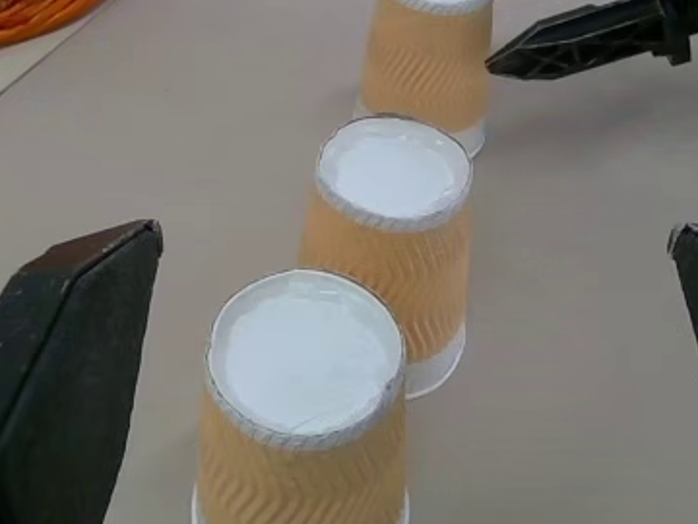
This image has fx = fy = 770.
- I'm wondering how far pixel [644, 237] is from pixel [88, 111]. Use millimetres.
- In the real scene, pixel [88, 111] and pixel [644, 237] are separated by 275 millimetres, point to point.
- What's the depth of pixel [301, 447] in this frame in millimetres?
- From the lens, pixel [301, 447] is about 179 millimetres away.
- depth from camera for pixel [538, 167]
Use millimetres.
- Pixel [538, 167] appears at a camera distance of 373 millimetres.
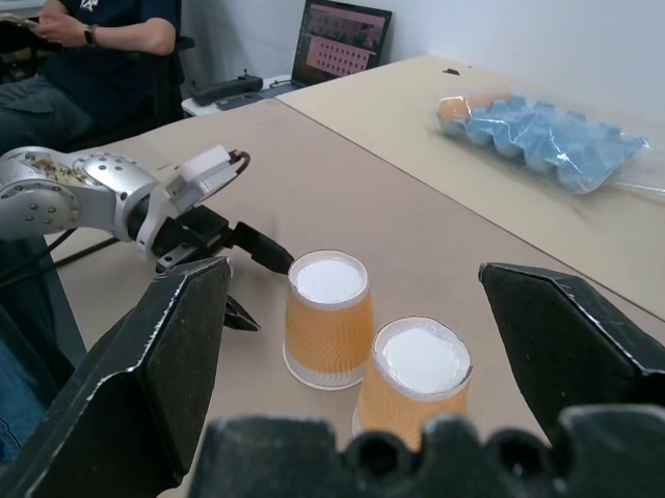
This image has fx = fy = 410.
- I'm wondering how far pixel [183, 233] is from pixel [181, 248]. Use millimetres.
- In the real scene, pixel [181, 248] and pixel [183, 233] are separated by 12 millimetres, point to point.
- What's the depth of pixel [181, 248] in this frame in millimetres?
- From the lens, pixel [181, 248] is about 323 millimetres away.
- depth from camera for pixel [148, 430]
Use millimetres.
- Pixel [148, 430] appears at a camera distance of 62 millimetres.
